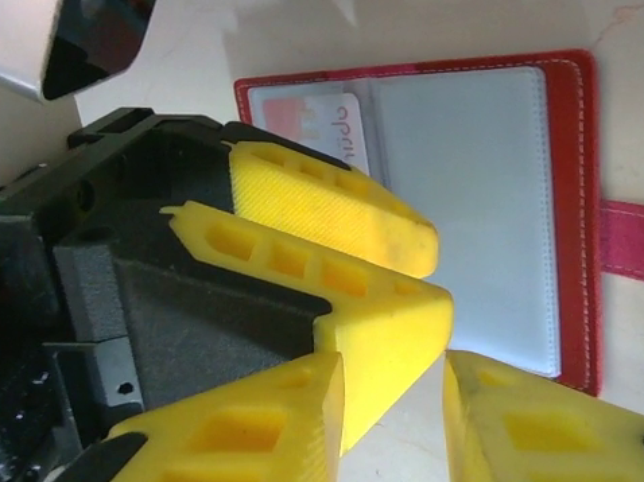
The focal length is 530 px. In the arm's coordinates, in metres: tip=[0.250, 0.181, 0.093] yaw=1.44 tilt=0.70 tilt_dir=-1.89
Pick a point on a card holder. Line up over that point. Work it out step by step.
Card holder: at (484, 202)
Going straight down, the gripper lands at: (569, 237)
Gap right in the picture ≈ -0.026 m
Gap up in the picture ≈ 0.005 m
Picture right, in the arm's axes = (cos(yaw), sin(yaw)) = (cos(1.44), sin(1.44)) = (0.130, 0.991)
Picture up, in the arm's axes = (-sin(yaw), cos(yaw)) = (-0.991, 0.130)
Move = gap right * picture right + gap up * picture up = -0.026 * (0.130, 0.991) + 0.005 * (-0.991, 0.130) = (-0.008, -0.025) m
Target = tip + move = (0.250, 0.181) + (-0.008, -0.025) = (0.242, 0.156) m
Distance to move = sqrt((-0.008)^2 + (-0.025)^2) = 0.026 m
Lined up already (within 0.02 m)? 0.026 >= 0.02, so no
